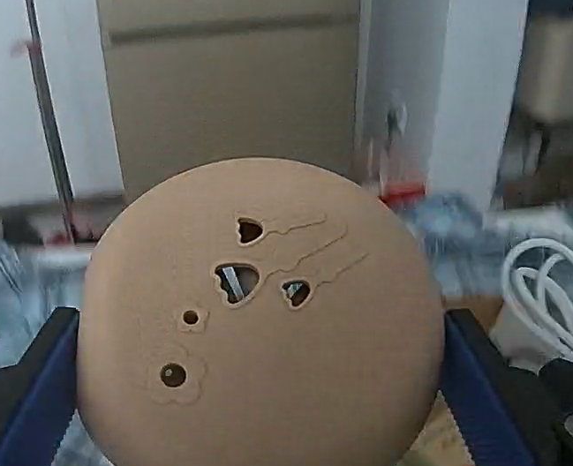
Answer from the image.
Prompt: What's the depth of pixel column 20, row 382 in this frame? [inches] Leave out the unit.
Response: 3.4

Prompt: Could you estimate how far pixel column 286, row 221 is from the camera? [inches] Leave out the unit.
Response: 4.8

Prompt: Can you measure pixel column 286, row 221 to pixel column 20, row 382? [inches] Leave out the unit.
Response: 2.6

Prompt: Which is the closer of the two, pixel column 207, row 413 or pixel column 543, row 71?
Response: pixel column 207, row 413

Prompt: What is the distance between the camera and pixel column 489, row 244? [inches] Leave out the unit.
Response: 16.0

Prompt: I'm trying to tell which is farther from the camera, pixel column 22, row 82 or pixel column 358, row 457.
Response: pixel column 22, row 82

